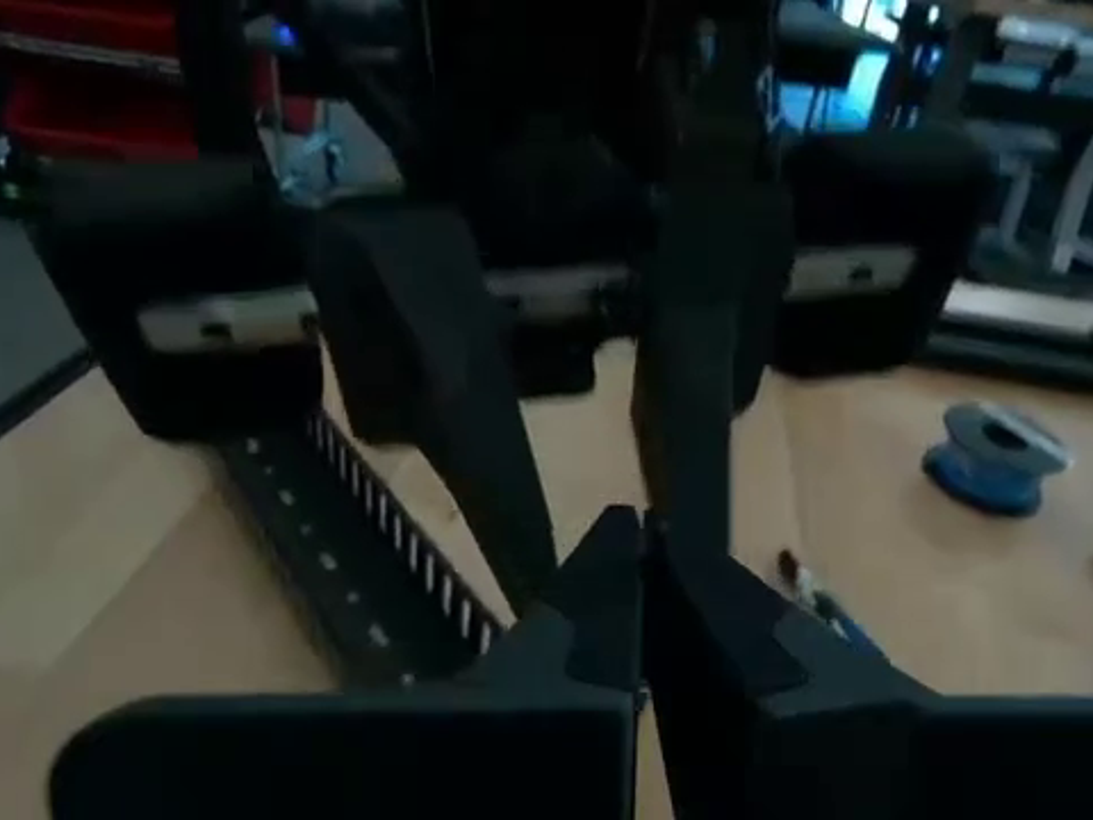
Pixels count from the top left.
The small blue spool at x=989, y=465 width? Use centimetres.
6.4cm, roughly.
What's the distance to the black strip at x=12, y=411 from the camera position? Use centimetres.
Roughly 39.7cm.
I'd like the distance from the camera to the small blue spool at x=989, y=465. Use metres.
Maybe 0.414m.
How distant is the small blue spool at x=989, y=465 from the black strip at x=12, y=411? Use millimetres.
Looks like 542mm.
